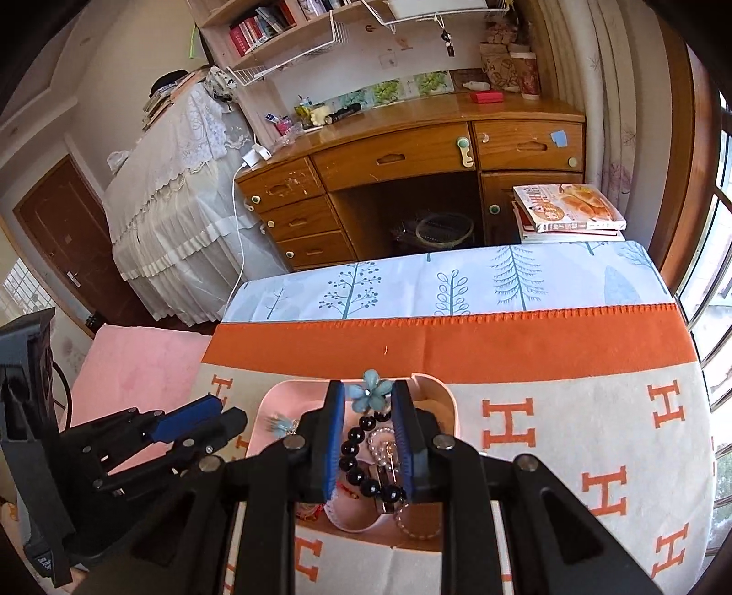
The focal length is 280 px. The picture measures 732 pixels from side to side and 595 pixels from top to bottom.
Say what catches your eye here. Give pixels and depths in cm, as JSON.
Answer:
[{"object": "pink tray", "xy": [436, 389], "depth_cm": 20.5}]

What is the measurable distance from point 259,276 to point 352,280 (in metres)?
0.941

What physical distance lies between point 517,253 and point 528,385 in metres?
0.175

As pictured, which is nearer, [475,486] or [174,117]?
[475,486]

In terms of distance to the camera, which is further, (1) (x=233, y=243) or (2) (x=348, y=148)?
(1) (x=233, y=243)

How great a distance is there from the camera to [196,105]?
29.14 inches

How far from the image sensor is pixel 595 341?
20.5cm

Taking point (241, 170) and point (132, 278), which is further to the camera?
point (132, 278)

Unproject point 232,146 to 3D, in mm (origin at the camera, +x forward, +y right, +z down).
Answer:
(925, -569, -712)

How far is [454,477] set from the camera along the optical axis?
6.2cm

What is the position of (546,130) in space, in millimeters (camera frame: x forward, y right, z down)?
(502, 473, -488)

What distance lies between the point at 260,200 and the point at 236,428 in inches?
39.34

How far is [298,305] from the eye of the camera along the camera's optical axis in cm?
38.7

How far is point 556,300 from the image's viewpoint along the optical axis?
0.250 meters

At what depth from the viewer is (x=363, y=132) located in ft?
2.213

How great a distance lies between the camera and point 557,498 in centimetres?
4.8

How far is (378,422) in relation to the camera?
237mm

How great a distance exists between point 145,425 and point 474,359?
0.274m
